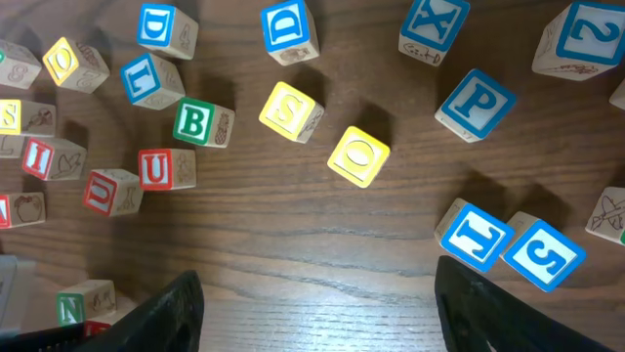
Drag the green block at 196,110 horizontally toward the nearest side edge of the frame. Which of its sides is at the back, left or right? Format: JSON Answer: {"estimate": "right"}
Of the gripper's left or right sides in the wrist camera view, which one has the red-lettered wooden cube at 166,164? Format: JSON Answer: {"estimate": "left"}
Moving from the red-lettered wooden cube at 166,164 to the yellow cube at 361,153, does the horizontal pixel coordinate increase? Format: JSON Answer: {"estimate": "yes"}
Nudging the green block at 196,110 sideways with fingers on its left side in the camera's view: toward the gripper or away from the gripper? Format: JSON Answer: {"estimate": "toward the gripper"}
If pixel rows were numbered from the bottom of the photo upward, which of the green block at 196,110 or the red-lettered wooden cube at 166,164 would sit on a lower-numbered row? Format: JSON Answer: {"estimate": "the red-lettered wooden cube"}
